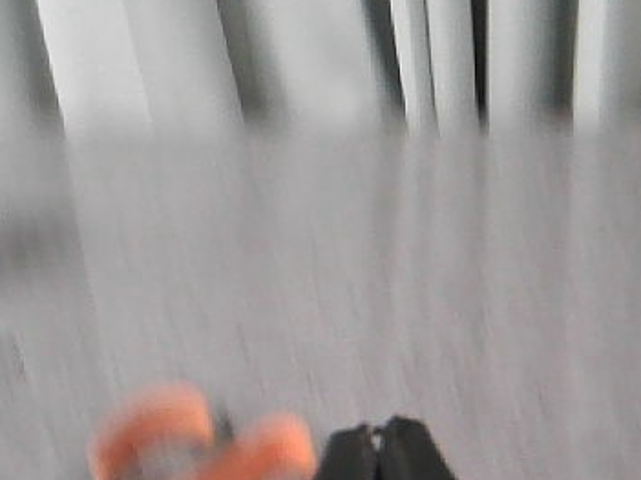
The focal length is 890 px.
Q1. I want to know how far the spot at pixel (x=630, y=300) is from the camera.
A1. Approximately 0.363 metres.

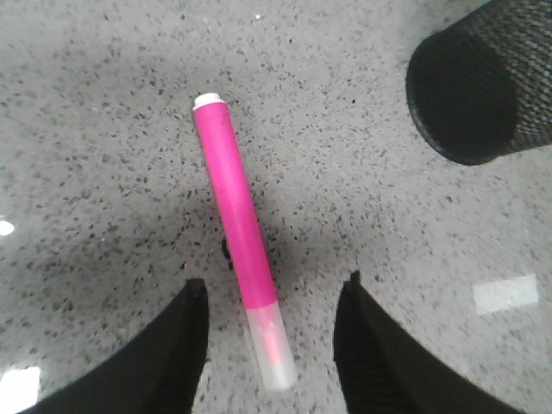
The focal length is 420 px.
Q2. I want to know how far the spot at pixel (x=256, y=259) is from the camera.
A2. Approximately 0.190 metres.

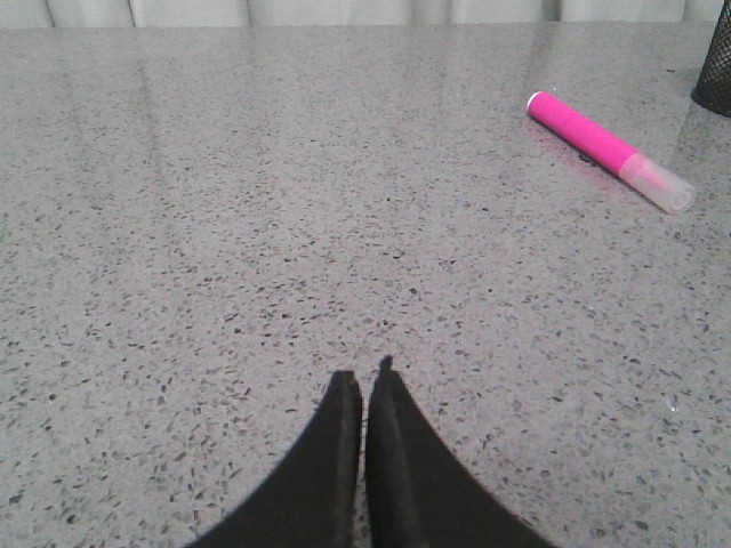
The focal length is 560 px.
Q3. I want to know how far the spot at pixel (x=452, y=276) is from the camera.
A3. Approximately 0.226 metres.

